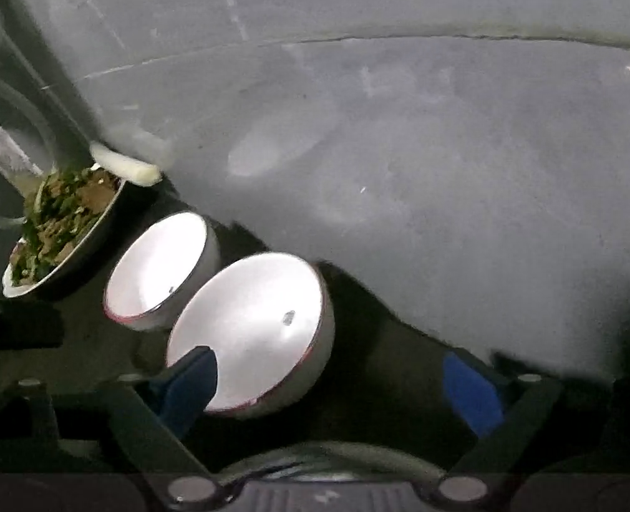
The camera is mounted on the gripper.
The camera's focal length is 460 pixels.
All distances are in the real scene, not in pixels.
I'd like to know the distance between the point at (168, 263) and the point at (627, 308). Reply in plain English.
A string stretched from the point at (168, 263) to the point at (627, 308) would measure 26.9 cm.
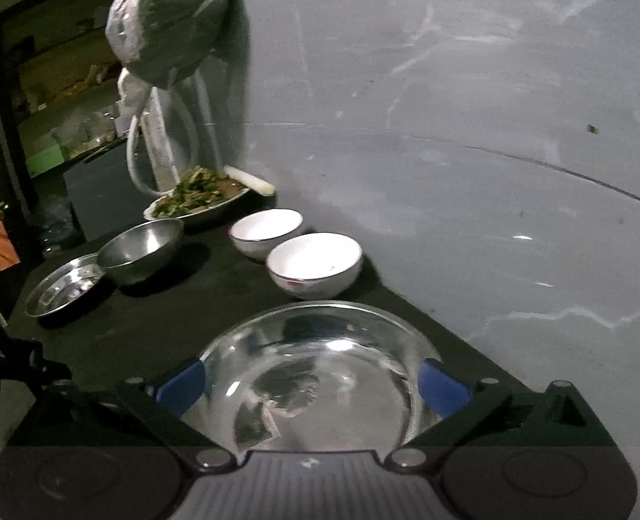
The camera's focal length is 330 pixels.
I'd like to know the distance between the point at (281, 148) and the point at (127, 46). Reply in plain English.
A string stretched from the point at (281, 148) to the point at (127, 46) would measure 32.1 cm.
